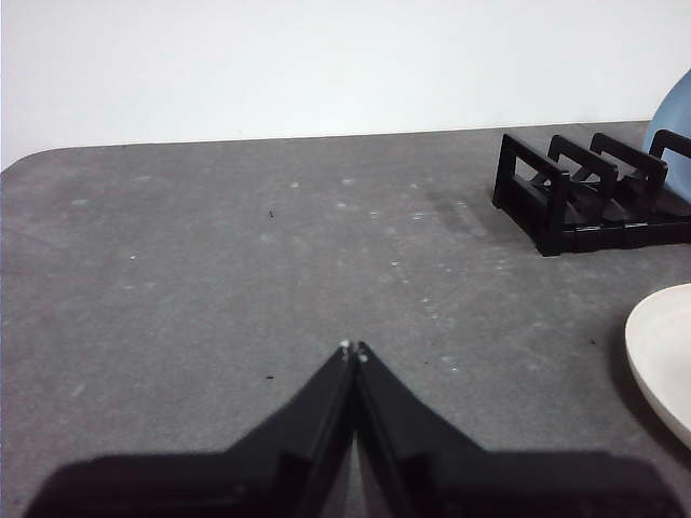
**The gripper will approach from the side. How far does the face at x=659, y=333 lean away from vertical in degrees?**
55 deg.

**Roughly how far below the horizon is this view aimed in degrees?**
31 deg.

